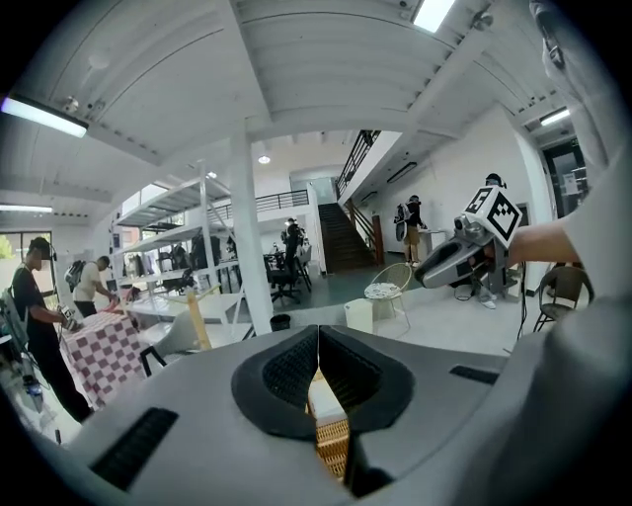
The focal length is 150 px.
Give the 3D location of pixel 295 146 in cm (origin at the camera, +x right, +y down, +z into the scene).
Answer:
(-107.0, -530.7, 656.4)

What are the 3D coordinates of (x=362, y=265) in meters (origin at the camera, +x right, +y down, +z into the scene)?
(1.197, 0.350, 3.782)

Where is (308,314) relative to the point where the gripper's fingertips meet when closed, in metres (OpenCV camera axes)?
(-0.116, 0.754, 1.716)

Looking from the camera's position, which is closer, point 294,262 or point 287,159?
point 294,262

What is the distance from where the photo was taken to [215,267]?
48.65 inches

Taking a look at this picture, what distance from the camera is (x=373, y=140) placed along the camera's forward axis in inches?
122.74

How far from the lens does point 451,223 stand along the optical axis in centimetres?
252.7

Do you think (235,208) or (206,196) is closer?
(206,196)

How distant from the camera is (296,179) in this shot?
7.22 metres

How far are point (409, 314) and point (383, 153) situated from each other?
9.425ft

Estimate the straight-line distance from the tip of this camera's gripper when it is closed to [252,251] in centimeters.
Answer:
165.0

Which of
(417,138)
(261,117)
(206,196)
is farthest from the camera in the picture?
(417,138)

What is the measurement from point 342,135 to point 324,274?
6.74 m

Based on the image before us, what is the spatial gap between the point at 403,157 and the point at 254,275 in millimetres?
4062

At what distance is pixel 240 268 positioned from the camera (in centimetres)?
159.6

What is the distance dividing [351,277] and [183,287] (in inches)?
147.80

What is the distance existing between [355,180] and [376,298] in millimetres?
4012

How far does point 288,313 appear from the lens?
181.4 centimetres

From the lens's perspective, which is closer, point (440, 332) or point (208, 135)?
point (440, 332)

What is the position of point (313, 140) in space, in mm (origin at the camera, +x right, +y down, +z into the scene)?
(-177, -5679, 6577)

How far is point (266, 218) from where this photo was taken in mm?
6831

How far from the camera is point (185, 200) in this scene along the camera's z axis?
139.3cm

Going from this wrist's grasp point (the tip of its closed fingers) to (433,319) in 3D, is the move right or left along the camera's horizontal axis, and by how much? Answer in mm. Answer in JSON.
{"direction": "right", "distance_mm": 1401}

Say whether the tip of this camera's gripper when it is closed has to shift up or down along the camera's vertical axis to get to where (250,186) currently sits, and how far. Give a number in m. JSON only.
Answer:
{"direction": "up", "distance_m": 0.852}

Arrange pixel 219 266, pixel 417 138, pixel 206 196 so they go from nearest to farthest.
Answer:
pixel 206 196, pixel 219 266, pixel 417 138

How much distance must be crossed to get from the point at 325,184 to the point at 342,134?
258.8cm

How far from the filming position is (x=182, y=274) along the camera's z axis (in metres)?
1.10
